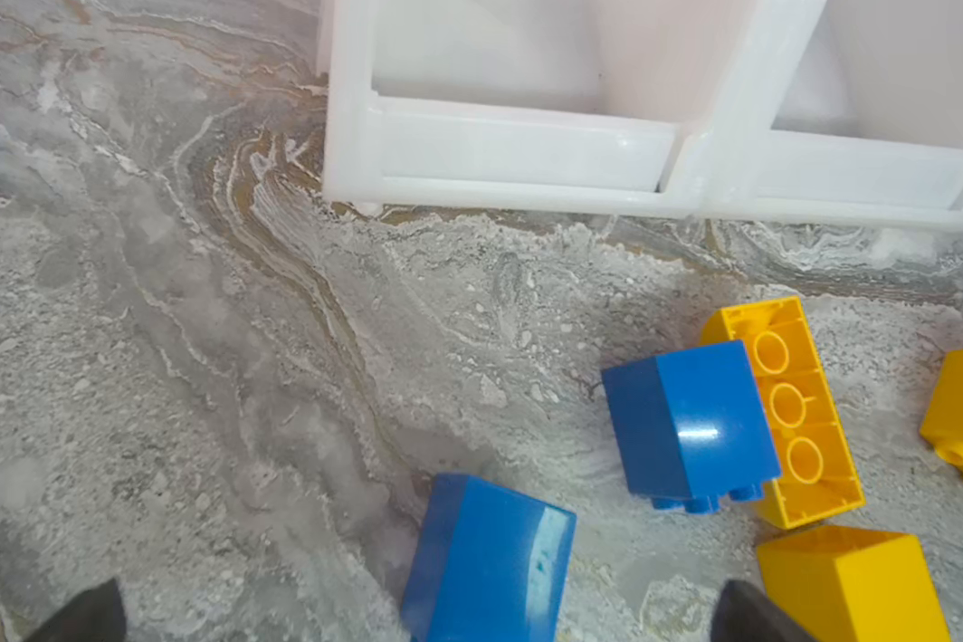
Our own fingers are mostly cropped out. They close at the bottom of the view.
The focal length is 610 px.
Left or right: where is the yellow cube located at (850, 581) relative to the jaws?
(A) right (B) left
A
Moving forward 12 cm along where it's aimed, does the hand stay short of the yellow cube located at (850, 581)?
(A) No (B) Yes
A
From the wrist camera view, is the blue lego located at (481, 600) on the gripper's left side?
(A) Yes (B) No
B
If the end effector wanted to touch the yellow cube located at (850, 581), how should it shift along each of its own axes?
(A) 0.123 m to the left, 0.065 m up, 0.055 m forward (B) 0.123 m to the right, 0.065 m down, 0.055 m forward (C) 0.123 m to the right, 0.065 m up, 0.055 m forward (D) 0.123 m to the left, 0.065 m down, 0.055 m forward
B
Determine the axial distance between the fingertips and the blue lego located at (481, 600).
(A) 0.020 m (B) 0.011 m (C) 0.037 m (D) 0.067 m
C
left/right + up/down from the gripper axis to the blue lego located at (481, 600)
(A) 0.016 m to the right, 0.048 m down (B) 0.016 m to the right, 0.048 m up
A
